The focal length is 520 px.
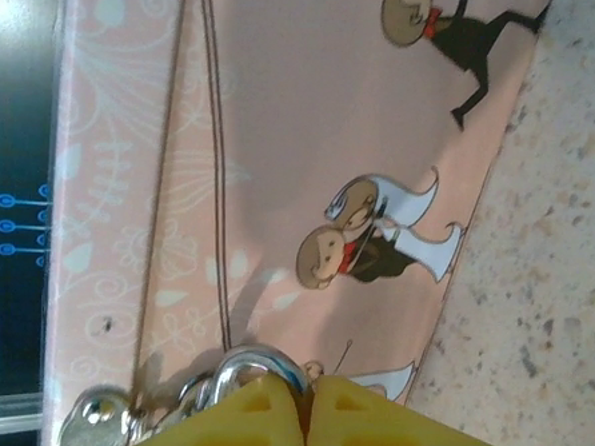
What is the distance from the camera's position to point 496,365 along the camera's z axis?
0.11m

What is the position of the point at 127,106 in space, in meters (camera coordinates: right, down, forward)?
(-0.024, -0.017, 0.075)

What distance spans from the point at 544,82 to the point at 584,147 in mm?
17

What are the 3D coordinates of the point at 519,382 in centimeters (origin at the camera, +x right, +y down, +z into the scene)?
(4.4, 3.2, 10.4)

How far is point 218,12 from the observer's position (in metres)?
0.07

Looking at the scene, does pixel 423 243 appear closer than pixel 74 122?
No

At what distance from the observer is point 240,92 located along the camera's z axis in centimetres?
8.1

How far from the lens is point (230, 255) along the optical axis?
92 mm

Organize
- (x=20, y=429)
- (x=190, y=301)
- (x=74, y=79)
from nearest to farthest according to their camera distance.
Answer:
(x=74, y=79)
(x=190, y=301)
(x=20, y=429)

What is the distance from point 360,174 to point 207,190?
0.03 meters

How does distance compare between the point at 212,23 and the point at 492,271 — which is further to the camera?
the point at 492,271

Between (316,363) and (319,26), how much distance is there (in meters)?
0.07

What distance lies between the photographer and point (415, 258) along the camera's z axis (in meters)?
0.11

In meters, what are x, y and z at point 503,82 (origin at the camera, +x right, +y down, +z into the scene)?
(0.041, -0.028, 0.103)

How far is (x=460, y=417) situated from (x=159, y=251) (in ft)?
0.26

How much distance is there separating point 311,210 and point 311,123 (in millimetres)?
16

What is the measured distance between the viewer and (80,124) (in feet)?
0.24

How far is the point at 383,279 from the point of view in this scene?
0.11 metres

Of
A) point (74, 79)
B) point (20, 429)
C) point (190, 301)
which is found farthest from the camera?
point (20, 429)

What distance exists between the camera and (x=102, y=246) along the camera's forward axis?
8.2cm

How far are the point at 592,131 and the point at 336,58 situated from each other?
0.05 m

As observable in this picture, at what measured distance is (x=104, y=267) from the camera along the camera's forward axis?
0.08 metres

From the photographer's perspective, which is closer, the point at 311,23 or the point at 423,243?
the point at 311,23
